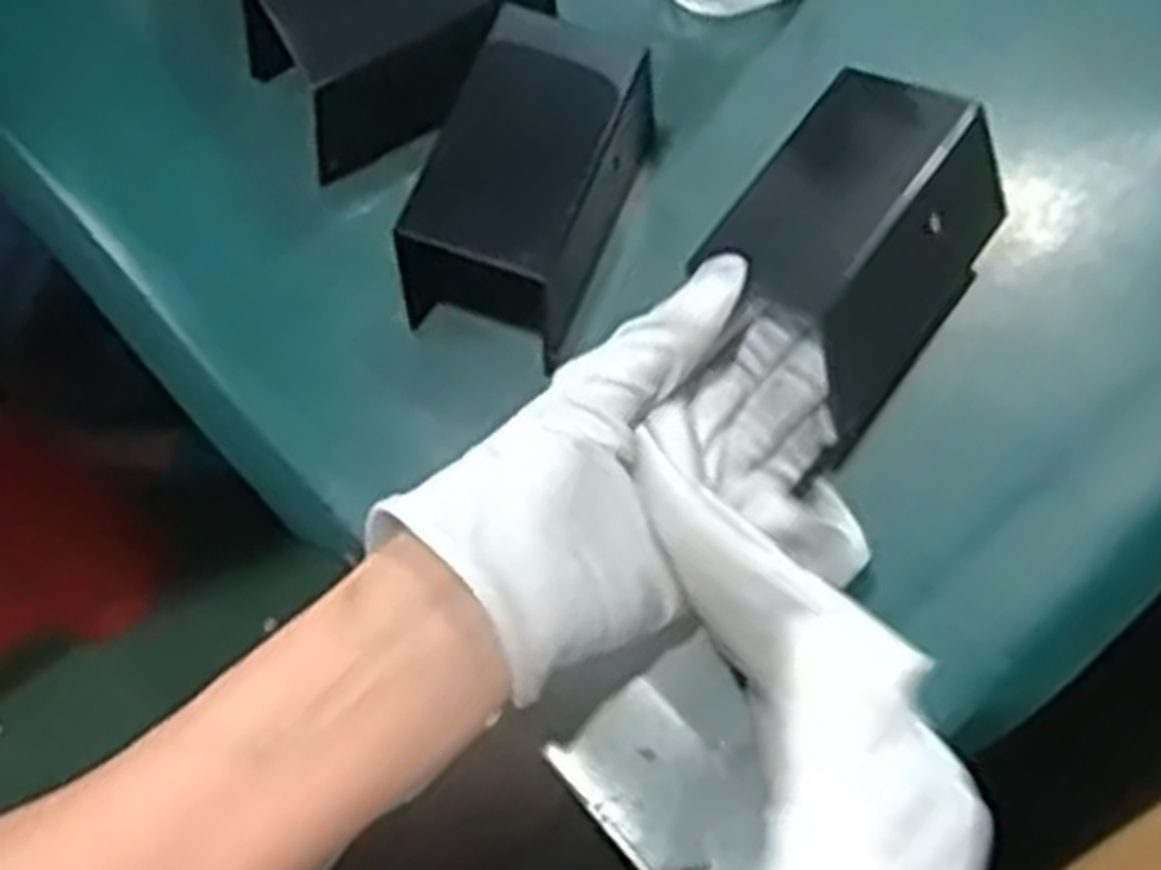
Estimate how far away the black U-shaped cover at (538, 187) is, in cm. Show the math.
Opposite edges: (550, 17), (411, 329)
Physical size ≈ 11.8 cm
Size in the image = √((550 − 411)² + (329 − 17)²) = 342 px
Focal length ≈ 1470 px
Distance = focal length × physical size ÷ size in the image = 1470 × 11.8 ÷ 342 = 50.7 cm
